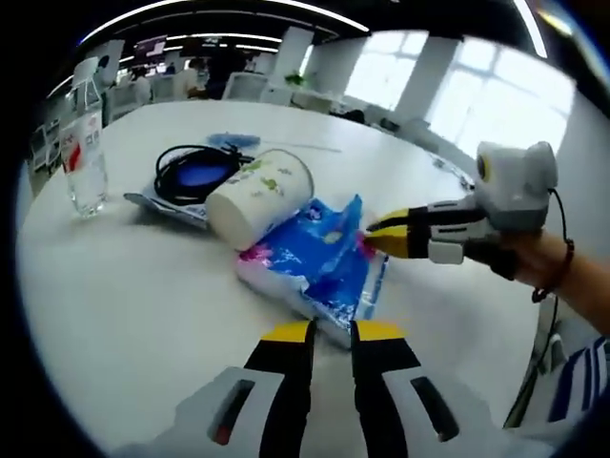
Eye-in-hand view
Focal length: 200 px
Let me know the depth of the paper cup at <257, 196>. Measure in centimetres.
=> 13.9 cm.
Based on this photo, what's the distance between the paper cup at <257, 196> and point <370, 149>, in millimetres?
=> 525 mm.
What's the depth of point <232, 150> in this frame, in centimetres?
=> 22.9 cm.
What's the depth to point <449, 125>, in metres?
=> 1.948 m.
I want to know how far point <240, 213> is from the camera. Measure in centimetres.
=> 13.1 cm.
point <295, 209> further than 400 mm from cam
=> No.
